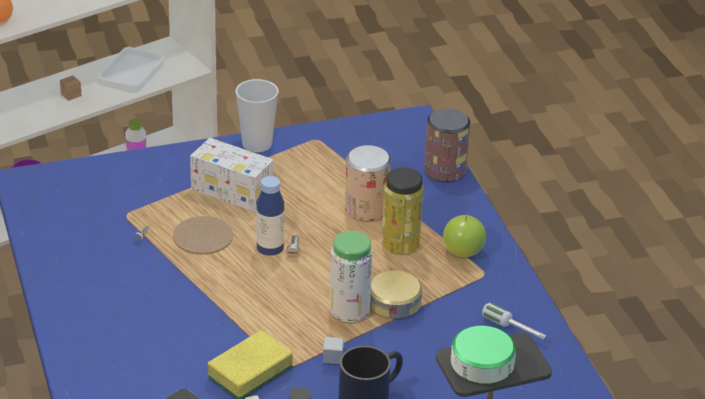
What's the depth to the sponge seen at (250, 365)?
2.65 m.

Along the viewing direction, how far away is the bottle seen at (270, 218)?
2.87 m.

How far into the scene is the screwdriver seen at (506, 319), counting from the camera?
2.77 m.

Please give distance of the point at (298, 12) from the sponge seen at (250, 365).
2.20 m.

What distance is the jar seen at (350, 276) from the camera at?
2.72 m.

How far into the scene is the point at (483, 174), counting from the camera?
4.15 m.

